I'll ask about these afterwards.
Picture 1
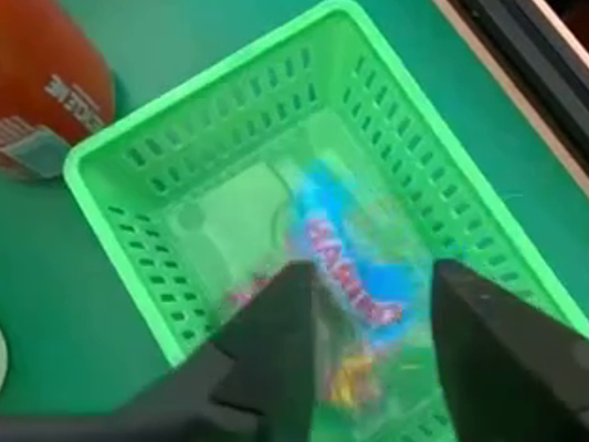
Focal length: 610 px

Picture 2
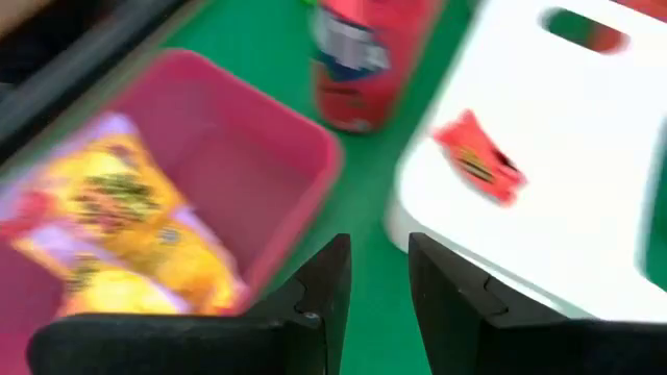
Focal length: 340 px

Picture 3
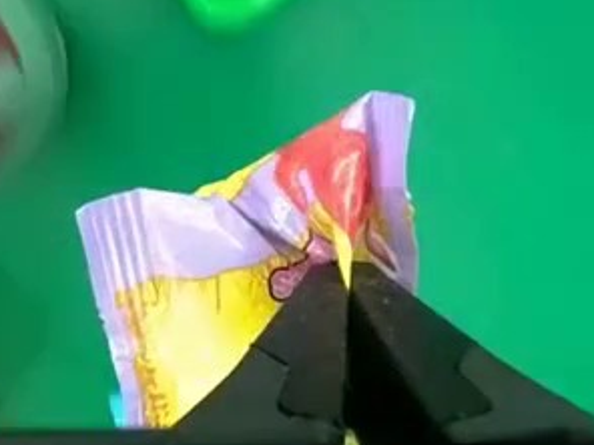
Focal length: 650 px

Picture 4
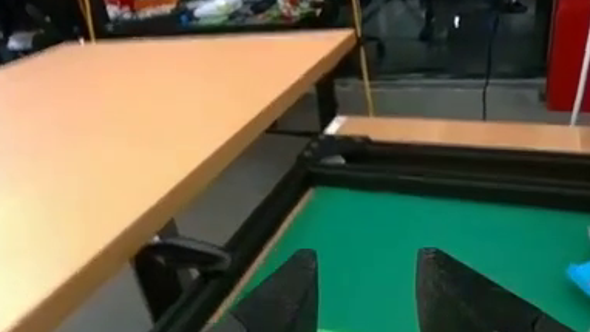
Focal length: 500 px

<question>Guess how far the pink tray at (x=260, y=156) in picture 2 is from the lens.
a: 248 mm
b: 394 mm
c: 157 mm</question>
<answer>a</answer>
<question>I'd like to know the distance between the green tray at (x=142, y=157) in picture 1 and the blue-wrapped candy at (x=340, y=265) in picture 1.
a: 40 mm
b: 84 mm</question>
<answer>b</answer>
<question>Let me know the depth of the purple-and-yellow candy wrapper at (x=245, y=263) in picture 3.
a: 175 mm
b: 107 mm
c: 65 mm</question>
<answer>b</answer>
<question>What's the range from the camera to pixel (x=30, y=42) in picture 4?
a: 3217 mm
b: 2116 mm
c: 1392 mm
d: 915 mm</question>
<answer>b</answer>
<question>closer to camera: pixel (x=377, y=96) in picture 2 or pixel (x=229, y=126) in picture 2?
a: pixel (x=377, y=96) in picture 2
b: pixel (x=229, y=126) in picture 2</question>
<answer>a</answer>
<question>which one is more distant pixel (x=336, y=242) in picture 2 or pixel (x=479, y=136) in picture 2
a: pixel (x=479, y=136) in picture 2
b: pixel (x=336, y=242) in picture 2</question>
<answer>a</answer>
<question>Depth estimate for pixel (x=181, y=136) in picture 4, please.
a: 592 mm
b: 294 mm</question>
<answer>a</answer>
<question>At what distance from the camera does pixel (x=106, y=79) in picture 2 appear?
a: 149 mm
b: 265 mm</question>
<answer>b</answer>
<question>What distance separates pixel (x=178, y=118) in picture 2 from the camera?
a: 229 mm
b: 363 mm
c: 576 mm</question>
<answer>a</answer>
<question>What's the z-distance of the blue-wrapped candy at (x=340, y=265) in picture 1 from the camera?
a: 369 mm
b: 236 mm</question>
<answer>b</answer>
